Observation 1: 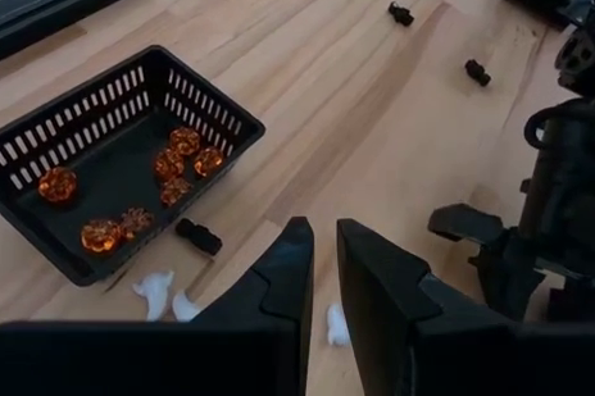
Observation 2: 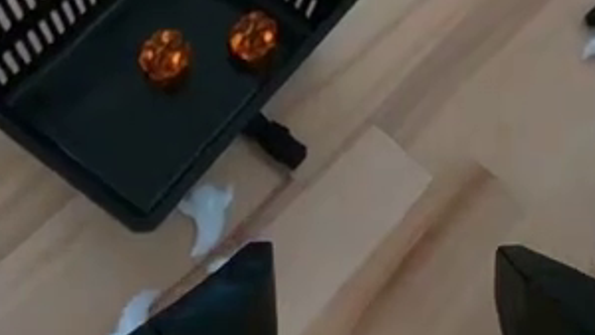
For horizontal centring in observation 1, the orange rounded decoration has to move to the right.
